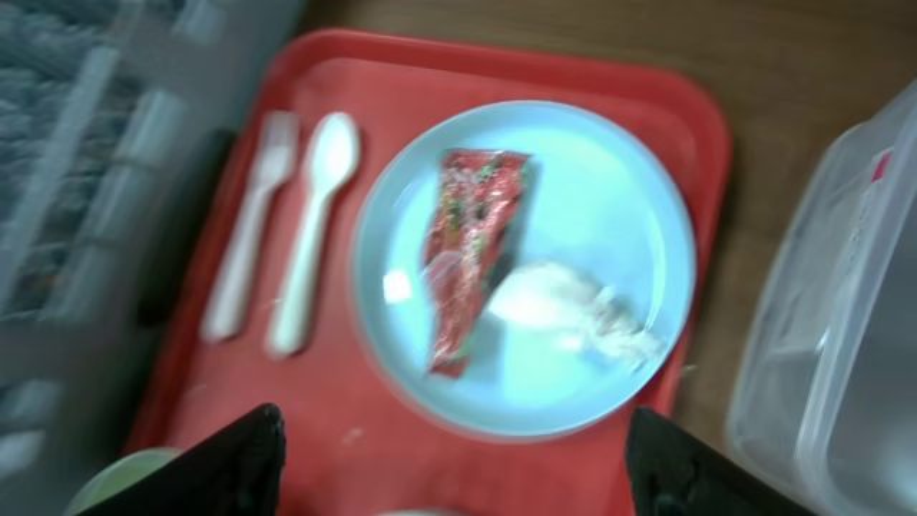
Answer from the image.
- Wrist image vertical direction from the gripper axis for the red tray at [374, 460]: down
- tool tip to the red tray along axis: 12.3 centimetres
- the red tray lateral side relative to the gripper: left
